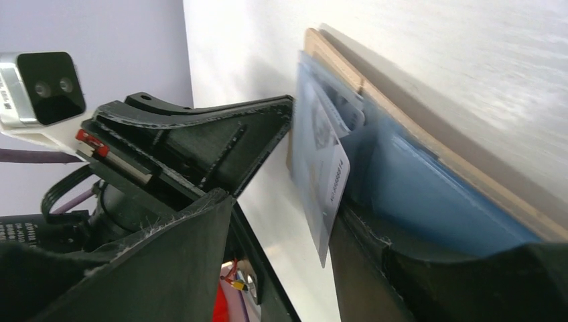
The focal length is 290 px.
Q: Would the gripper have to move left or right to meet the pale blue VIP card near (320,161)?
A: Right.
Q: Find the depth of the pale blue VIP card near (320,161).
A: 0.139 meters.
